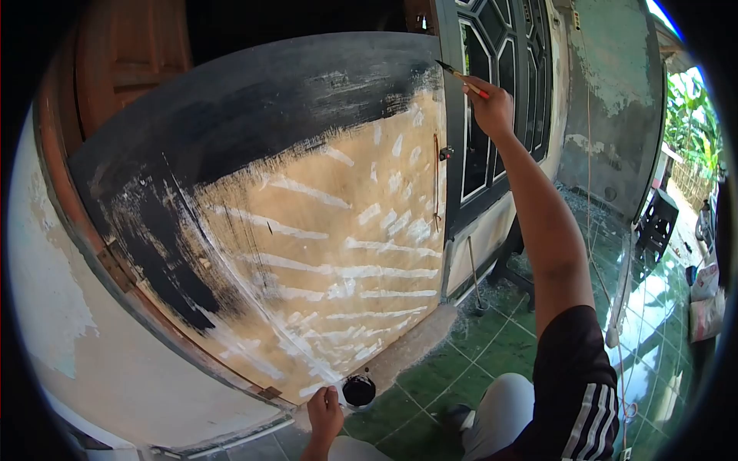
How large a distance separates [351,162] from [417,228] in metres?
0.327

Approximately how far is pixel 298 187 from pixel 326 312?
14.54 inches

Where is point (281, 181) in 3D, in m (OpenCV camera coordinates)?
(-0.155, -0.090, 0.385)

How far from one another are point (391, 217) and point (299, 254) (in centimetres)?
25.1

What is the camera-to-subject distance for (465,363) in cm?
90.3

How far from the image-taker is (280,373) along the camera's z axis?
2.024ft

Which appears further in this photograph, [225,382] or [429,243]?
[429,243]

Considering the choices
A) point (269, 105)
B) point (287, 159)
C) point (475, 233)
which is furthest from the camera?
point (475, 233)

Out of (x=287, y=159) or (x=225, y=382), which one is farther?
(x=225, y=382)

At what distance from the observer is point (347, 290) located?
0.628 m

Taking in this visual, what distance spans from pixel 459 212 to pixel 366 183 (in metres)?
0.480

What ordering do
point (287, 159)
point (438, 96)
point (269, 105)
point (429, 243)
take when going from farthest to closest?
point (429, 243)
point (438, 96)
point (287, 159)
point (269, 105)

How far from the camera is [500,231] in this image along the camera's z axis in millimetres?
1208

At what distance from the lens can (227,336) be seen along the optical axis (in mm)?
444

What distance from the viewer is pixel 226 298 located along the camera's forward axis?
1.331 feet

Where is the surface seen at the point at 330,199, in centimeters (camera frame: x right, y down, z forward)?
(-8.0, -6.7, 46.8)

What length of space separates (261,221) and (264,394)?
24.84 inches

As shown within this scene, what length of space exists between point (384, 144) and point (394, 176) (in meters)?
0.088

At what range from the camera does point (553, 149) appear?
4.960 ft

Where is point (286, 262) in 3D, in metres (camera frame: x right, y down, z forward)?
(-0.174, 0.061, 0.466)

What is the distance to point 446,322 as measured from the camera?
1073 millimetres

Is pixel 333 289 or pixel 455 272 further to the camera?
pixel 455 272

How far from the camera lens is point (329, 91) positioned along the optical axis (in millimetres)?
356
